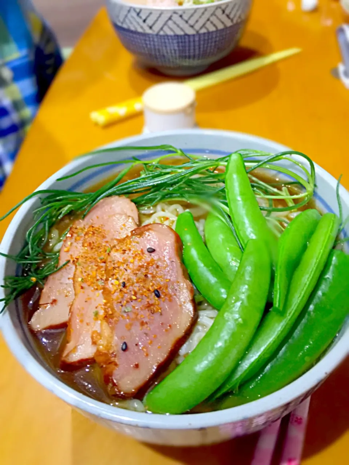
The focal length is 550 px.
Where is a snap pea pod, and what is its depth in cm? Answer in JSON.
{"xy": [292, 305], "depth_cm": 23.3}
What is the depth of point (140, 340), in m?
0.252
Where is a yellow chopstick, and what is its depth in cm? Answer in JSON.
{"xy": [194, 83], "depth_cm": 43.6}
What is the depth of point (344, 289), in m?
0.235
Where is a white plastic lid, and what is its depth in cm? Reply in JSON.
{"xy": [168, 97], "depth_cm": 37.1}
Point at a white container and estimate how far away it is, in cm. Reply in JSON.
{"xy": [169, 107], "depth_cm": 35.9}
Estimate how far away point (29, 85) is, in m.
0.521
